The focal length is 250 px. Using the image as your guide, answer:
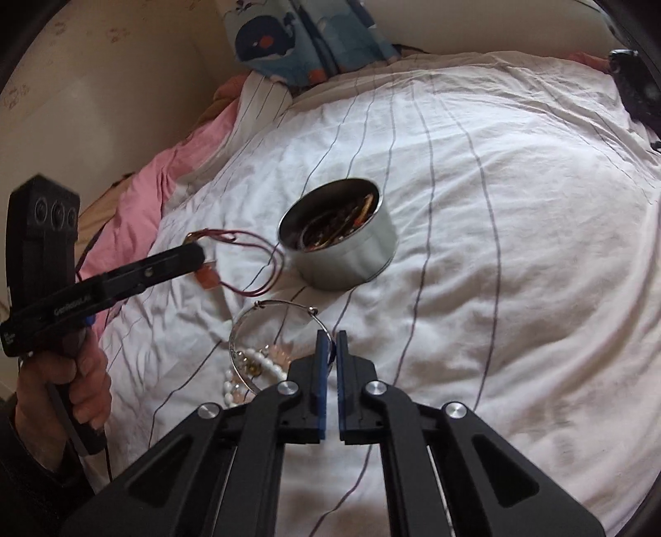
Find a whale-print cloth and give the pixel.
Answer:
[298, 37]

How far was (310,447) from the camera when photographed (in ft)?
0.418

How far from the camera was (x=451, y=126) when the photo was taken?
1.009ft

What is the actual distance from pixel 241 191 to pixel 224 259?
0.182 metres

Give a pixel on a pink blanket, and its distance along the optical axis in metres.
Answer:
[165,177], 0.461 metres

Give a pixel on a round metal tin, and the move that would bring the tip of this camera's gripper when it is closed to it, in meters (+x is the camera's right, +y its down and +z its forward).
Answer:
[351,256], offset (0.012, -0.051, 0.045)

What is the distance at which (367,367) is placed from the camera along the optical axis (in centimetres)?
9.3

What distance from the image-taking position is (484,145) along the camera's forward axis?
24.0cm

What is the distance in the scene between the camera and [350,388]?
0.081 metres

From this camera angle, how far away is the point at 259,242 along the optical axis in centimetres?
27.0

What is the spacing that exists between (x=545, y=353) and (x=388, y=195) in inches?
8.05

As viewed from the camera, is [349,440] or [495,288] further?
[495,288]

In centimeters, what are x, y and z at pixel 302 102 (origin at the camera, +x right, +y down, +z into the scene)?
(-9.3, -54.5, 65.3)

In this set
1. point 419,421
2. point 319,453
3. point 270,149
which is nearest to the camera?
point 419,421

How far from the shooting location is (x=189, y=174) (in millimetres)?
506

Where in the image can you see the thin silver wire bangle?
(262, 305)

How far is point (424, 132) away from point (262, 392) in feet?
1.321

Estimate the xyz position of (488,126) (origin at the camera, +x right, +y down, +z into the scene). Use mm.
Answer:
(226, -219, 268)

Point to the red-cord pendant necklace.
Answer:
(247,264)

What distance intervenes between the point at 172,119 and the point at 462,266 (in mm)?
1162

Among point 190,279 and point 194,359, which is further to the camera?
point 190,279

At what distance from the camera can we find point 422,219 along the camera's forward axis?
0.672 ft
